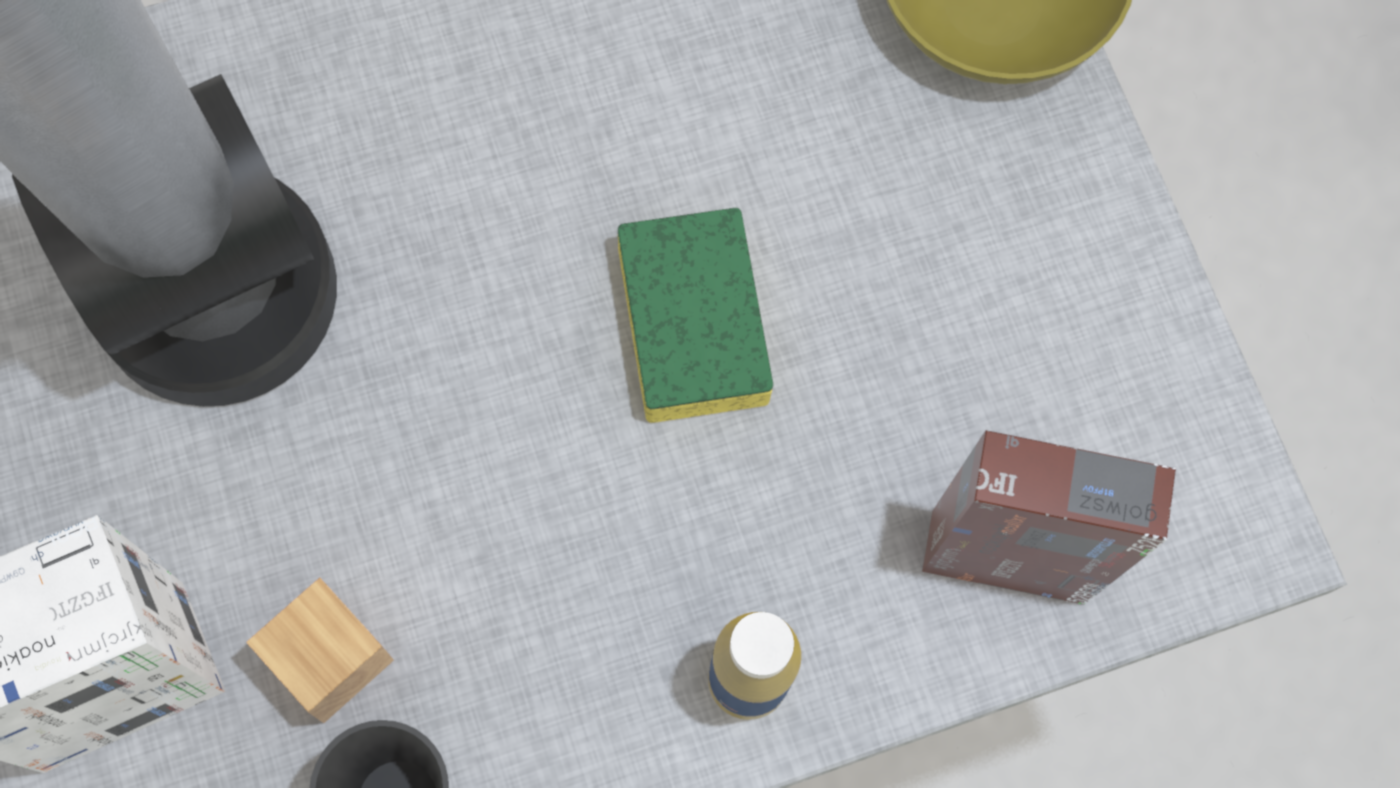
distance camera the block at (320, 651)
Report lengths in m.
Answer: 0.949
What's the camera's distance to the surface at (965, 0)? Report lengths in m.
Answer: 1.120
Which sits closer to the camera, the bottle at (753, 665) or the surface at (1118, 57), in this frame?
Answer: bottle at (753, 665)
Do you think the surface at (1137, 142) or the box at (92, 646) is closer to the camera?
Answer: box at (92, 646)
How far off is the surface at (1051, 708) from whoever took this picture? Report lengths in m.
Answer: 1.839
